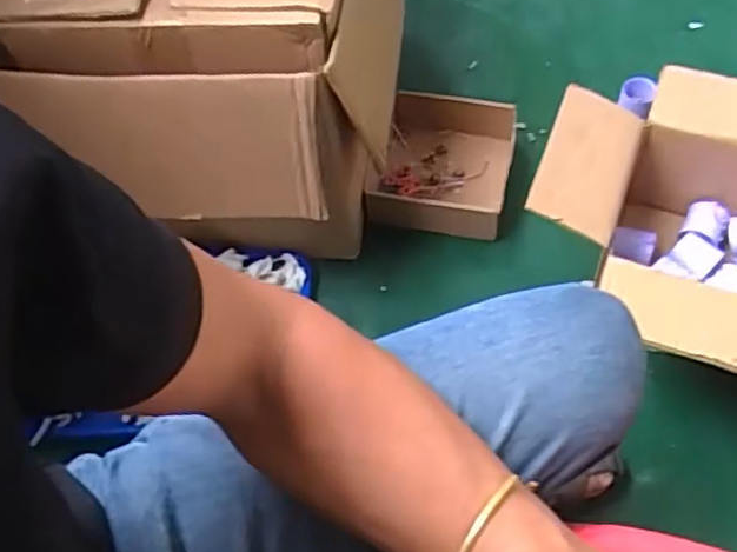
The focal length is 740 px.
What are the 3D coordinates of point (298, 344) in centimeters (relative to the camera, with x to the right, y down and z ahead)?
(-3.2, 3.2, 35.3)

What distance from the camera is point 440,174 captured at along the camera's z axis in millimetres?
1064

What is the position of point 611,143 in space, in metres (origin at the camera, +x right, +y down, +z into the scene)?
(0.269, -0.147, 0.788)

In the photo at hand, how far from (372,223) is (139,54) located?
0.412 m

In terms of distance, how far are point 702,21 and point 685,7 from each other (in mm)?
36

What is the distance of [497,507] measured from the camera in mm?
338

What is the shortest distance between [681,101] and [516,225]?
262mm

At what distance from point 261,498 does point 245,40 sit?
1.533 feet

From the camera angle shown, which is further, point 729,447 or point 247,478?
point 729,447

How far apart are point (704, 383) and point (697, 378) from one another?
0.011 metres

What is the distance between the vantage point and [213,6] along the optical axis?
719 millimetres

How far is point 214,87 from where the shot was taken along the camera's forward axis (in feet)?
2.369

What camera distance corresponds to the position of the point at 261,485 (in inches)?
16.02

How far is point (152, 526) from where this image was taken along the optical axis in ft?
1.340

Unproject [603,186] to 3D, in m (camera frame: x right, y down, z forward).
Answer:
(0.264, -0.100, 0.804)

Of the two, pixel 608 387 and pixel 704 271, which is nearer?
pixel 608 387

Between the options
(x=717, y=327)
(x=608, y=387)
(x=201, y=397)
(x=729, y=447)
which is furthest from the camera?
(x=729, y=447)

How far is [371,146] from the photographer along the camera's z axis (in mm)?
832

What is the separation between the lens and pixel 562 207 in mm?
820

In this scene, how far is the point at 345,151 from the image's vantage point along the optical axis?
863 millimetres

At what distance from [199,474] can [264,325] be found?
0.407ft

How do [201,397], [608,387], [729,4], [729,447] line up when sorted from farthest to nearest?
[729,4] → [729,447] → [608,387] → [201,397]

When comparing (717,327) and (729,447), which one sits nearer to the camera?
(717,327)
